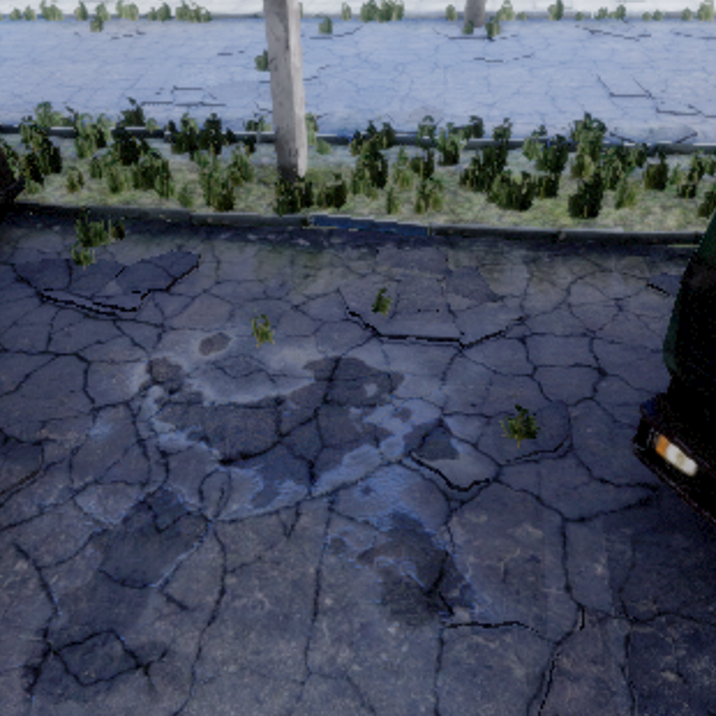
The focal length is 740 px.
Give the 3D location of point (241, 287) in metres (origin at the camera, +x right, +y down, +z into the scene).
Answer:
(-1.29, -0.76, 8.09)

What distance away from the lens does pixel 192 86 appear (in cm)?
1420

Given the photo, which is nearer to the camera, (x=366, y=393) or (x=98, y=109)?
(x=366, y=393)

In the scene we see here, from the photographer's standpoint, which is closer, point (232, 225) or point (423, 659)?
point (423, 659)

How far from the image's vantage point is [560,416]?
610 cm

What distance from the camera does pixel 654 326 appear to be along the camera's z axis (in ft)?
24.0

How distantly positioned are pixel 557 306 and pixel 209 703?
17.0ft

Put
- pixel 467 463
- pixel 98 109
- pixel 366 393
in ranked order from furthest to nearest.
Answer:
pixel 98 109 > pixel 366 393 > pixel 467 463

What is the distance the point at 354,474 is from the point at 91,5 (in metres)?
20.7

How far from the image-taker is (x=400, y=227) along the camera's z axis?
9027mm

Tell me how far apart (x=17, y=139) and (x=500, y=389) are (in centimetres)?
978

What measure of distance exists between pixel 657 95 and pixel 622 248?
5.91 m

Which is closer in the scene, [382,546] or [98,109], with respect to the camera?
[382,546]

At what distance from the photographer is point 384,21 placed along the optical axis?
60.4ft

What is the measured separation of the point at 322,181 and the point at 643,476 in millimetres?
6471

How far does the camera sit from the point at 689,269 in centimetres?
377

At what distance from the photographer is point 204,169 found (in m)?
10.9

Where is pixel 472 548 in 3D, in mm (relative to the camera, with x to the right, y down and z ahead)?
(767, 1302, 5005)

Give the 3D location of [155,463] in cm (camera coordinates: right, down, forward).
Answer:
(-163, 85, 582)

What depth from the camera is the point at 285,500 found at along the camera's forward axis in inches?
216

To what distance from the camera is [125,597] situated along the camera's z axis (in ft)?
15.7

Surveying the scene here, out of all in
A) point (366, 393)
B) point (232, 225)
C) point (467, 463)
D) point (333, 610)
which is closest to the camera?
point (333, 610)

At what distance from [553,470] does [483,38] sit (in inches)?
536
